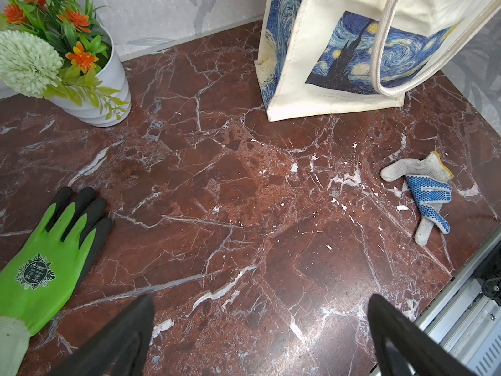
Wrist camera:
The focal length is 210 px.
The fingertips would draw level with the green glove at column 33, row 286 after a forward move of 13.8 cm.
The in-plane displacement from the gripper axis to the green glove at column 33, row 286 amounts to 31.5 cm to the left and 15.6 cm down.
